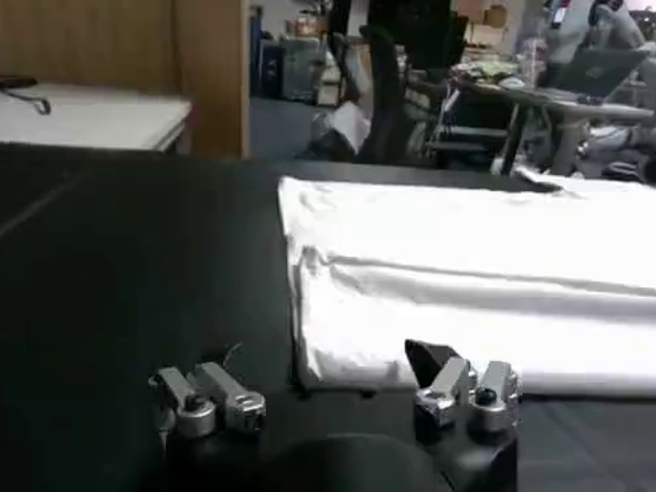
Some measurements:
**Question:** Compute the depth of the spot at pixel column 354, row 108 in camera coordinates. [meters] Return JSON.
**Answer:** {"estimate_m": 3.58}

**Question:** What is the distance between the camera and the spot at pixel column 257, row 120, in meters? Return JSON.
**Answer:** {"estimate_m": 4.82}

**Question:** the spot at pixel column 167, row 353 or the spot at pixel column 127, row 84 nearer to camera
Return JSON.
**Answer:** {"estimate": "spot at pixel column 167, row 353"}

